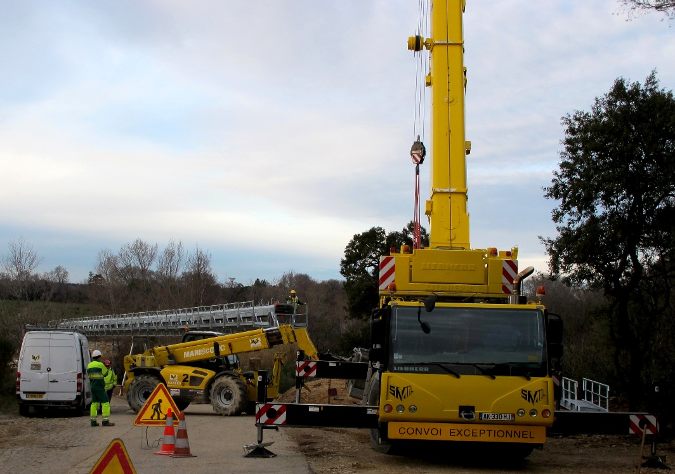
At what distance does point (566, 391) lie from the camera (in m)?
18.0

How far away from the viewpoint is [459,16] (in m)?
13.9

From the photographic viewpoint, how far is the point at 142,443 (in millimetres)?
12586

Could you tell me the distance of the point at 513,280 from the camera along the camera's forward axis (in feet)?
38.0

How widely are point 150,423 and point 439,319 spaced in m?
5.14

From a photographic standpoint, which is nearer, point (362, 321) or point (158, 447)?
point (158, 447)

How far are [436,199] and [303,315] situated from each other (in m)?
22.0

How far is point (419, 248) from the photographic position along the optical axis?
40.8 feet

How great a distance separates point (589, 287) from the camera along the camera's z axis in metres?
16.6

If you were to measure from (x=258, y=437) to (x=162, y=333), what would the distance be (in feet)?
132

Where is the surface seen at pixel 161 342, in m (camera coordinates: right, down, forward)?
(-13.58, 8.18, 56.34)

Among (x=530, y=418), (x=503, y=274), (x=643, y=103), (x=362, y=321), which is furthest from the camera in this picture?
(x=362, y=321)

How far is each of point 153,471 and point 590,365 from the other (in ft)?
59.9

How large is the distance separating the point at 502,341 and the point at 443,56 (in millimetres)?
6195

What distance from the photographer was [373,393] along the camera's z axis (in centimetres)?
1082

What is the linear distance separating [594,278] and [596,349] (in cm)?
1043

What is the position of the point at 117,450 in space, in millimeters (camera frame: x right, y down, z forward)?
(-1769, 1716, 5859)

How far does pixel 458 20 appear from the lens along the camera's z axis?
45.4 feet

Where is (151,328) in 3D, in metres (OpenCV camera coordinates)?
(-12.71, 6.24, 49.84)

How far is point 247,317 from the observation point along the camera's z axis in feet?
112

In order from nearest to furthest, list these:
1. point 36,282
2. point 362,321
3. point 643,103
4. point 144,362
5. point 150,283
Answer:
point 643,103 < point 144,362 < point 362,321 < point 36,282 < point 150,283

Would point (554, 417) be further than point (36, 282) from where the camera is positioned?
No
